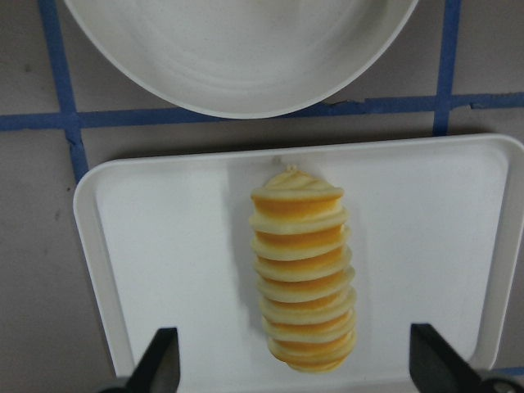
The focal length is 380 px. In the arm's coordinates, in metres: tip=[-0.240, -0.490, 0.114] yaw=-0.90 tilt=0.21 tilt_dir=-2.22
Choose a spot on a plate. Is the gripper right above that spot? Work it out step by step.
Plate: pixel (239, 59)
Spot straight below the gripper: (277, 256)
Gap right in the image ≈ -0.019 m
Gap up in the image ≈ 0.115 m
Image right, in the arm's axes = (cos(yaw), sin(yaw)) = (cos(-0.90), sin(-0.90)) = (0.622, -0.783)
Image up, in the arm's axes = (-sin(yaw), cos(yaw)) = (0.783, 0.622)
Move = gap right · image right + gap up · image up = -0.019 · (0.622, -0.783) + 0.115 · (0.783, 0.622) = (0.078, 0.086) m
Target = tip + move = (-0.240, -0.490) + (0.078, 0.086) = (-0.162, -0.404) m
Distance to move = √(0.078² + 0.086²) = 0.116 m
Lined up (within 0.02 m)? 0.116 ≥ 0.02, so no
